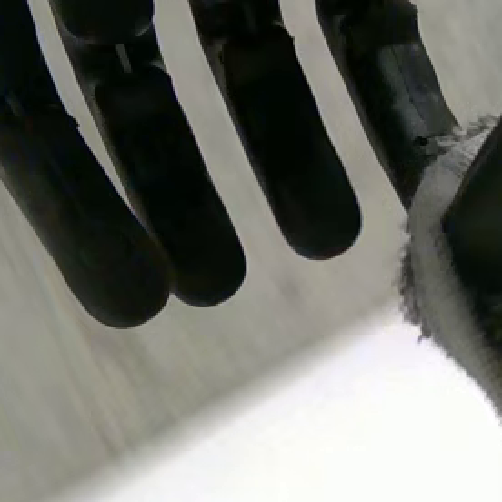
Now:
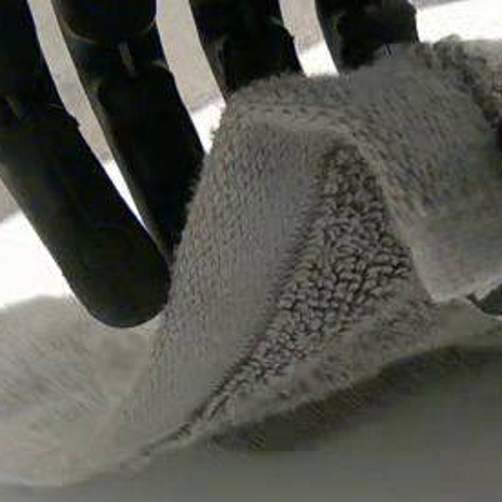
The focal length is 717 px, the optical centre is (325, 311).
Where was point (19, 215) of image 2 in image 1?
[229, 407]
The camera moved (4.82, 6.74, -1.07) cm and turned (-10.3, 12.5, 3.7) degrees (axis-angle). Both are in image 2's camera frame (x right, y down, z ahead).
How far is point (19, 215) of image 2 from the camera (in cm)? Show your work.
In image 1: (229, 407)
Lens distortion: small
With the camera's turn undone = (229, 407) rotated by (10.3, -12.5, -3.7) degrees = (66, 290)
Shift in y = 290 - 215 = 75 px
Pixels from centre = 290 - 311 = -21 px
Depth = (focal length * move down - pixels from centre * move ahead) / shift = (717 * 6.74 - (-21) * (-1.07)) / 75 = (4832.58 - 22.47) / 75 = 4810.11 / 75 = 64.1 cm
